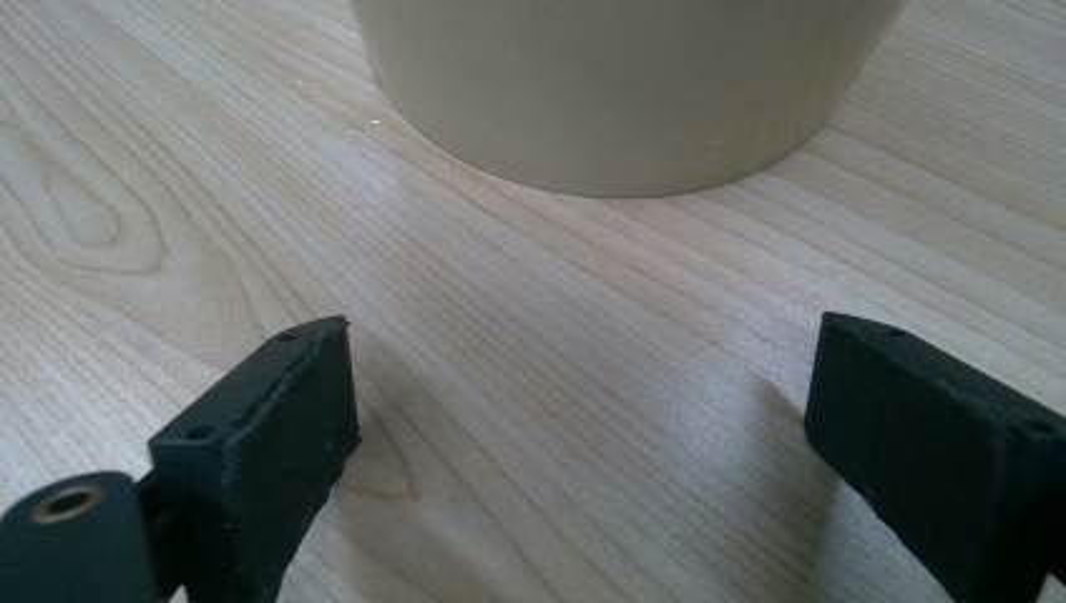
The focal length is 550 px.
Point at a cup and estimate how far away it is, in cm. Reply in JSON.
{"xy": [597, 96], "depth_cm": 10.0}
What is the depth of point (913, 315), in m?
0.111
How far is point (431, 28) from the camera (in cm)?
10.1
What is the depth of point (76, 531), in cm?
5.0
